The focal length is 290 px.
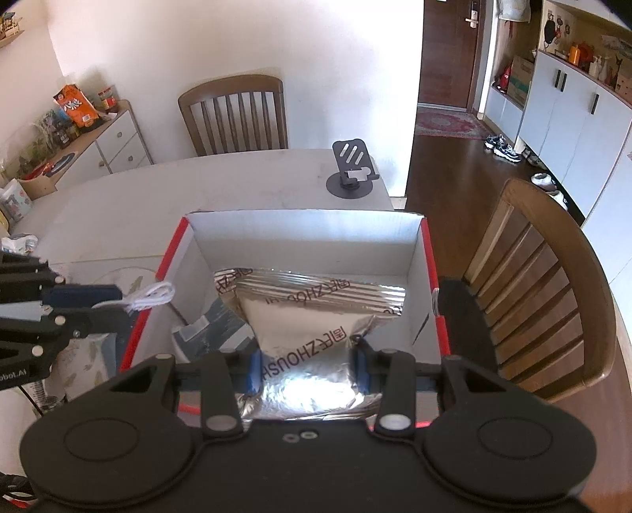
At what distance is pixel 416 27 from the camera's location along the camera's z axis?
791 mm

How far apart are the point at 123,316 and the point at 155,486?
0.16 meters

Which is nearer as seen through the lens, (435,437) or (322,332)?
(435,437)

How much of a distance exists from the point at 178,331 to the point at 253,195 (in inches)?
12.28

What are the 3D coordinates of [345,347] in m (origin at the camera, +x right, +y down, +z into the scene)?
(0.015, 0.032, 0.116)

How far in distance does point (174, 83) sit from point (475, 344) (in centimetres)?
146.1

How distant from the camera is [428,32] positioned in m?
1.85

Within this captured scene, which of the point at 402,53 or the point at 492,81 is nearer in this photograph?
the point at 402,53

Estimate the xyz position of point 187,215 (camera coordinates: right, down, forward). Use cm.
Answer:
(-14.7, -6.6, 33.2)

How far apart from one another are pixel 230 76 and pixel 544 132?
2.10 meters

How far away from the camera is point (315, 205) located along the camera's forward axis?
0.49 metres

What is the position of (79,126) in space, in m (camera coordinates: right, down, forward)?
(-1.014, -0.633, 0.888)

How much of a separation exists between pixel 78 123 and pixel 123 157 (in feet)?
0.97

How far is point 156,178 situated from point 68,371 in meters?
0.46

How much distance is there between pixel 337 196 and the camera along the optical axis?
0.50m

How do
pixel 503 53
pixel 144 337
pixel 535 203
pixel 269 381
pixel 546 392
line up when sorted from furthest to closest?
pixel 503 53 → pixel 535 203 → pixel 546 392 → pixel 144 337 → pixel 269 381

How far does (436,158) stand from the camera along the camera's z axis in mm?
1896

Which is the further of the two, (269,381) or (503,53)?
(503,53)

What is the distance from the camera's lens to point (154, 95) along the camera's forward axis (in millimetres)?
1029

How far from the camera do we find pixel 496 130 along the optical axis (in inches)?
83.38

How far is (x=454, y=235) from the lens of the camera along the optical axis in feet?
4.72

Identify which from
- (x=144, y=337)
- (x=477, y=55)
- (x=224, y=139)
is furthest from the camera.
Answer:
(x=477, y=55)

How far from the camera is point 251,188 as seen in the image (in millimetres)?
532
